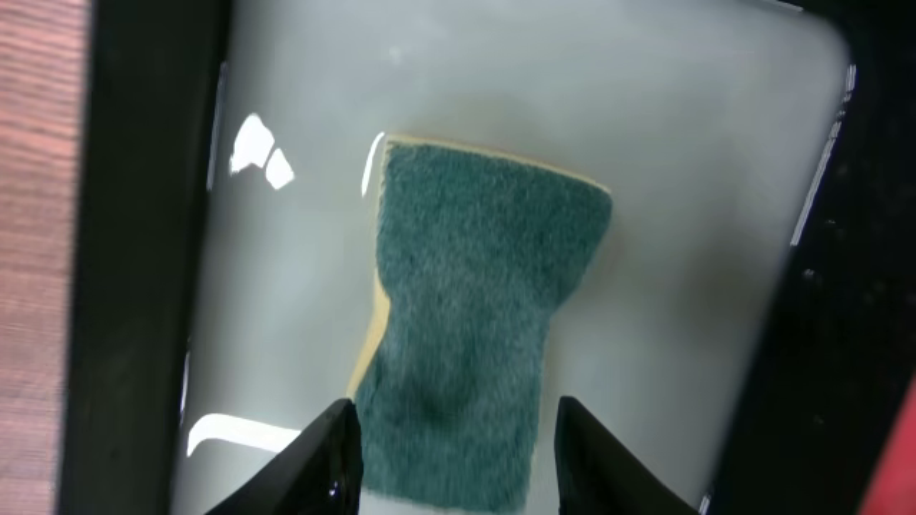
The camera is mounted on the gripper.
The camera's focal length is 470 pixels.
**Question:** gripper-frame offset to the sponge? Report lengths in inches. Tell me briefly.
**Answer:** Estimate: 0.4 inches to the right, 1.3 inches up and 1.1 inches forward.

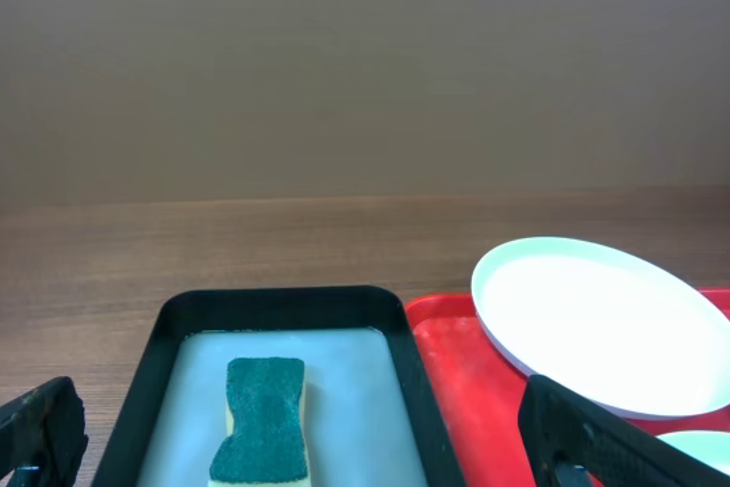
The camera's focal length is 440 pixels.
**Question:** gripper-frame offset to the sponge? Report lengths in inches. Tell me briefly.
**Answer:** Estimate: 0.8 inches to the left, 5.3 inches down and 3.5 inches forward.

